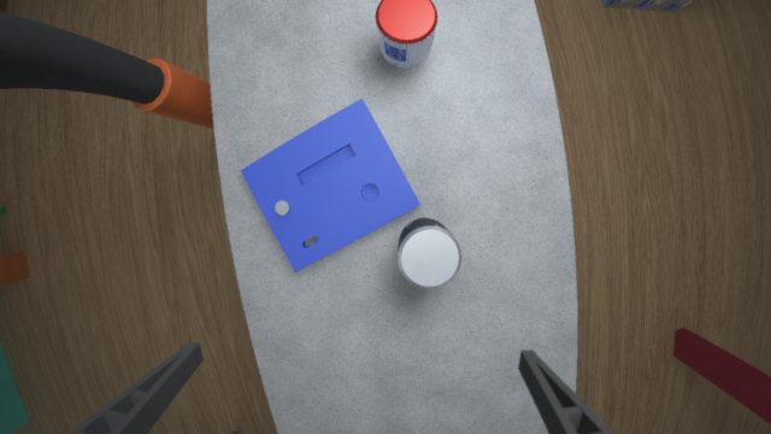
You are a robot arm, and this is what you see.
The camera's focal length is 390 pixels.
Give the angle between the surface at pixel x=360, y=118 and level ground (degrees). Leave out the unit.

0

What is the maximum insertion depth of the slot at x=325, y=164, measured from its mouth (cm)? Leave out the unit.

1

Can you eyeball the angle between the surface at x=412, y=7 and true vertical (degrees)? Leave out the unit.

90

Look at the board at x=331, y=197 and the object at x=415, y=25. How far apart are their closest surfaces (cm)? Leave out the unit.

7

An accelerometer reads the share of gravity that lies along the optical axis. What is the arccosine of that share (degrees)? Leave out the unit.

6

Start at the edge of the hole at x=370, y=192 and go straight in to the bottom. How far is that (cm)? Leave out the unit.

1

